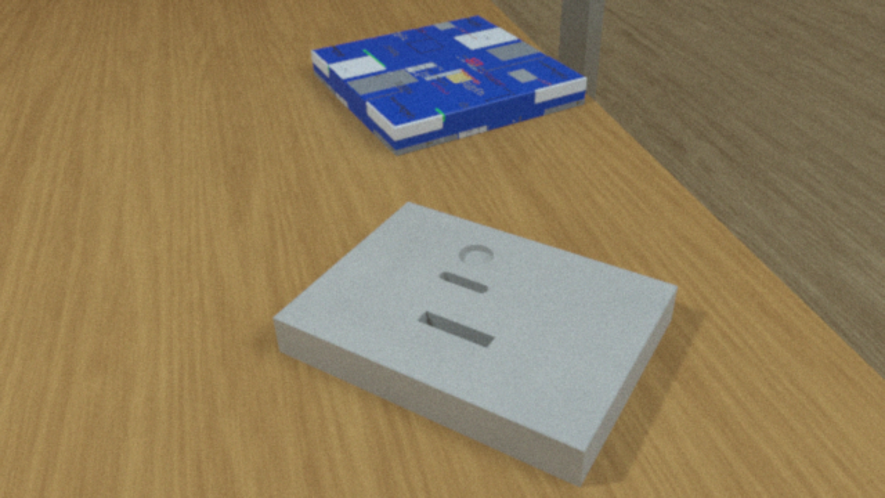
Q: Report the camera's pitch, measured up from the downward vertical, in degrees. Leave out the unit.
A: 54
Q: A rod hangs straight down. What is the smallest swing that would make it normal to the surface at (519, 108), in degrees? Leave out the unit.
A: 90
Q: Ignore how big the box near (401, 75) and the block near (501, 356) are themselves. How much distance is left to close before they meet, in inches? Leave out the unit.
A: 3.7
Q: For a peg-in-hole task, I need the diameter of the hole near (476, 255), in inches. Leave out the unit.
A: 0.7
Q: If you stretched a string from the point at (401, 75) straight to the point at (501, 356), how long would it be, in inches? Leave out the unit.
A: 12.6
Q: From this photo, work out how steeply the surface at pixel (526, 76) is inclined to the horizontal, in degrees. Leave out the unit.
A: 0
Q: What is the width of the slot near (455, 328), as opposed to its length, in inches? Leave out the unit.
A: 0.3
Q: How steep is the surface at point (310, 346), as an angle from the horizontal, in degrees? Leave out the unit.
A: 90
